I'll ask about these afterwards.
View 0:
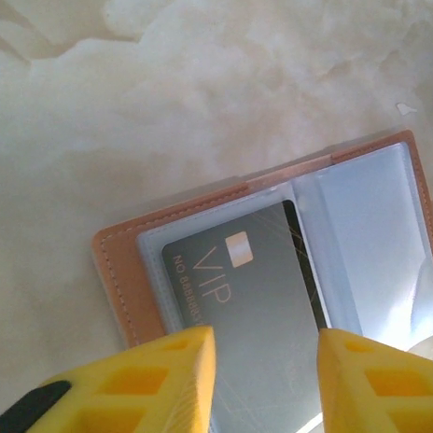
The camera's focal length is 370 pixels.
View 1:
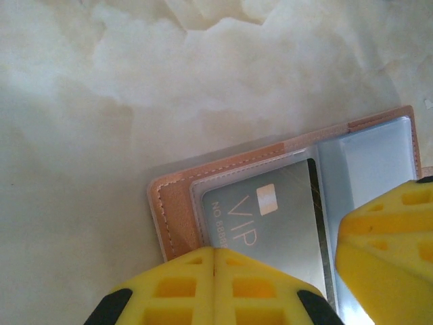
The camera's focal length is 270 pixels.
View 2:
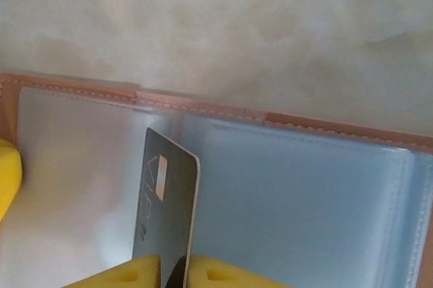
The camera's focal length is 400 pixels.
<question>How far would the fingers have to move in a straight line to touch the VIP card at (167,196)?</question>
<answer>about 19 mm</answer>
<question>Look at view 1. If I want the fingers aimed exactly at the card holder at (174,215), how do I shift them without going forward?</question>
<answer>left by 14 mm, up by 16 mm</answer>
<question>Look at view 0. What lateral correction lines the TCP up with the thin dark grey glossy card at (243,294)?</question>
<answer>left by 8 mm</answer>
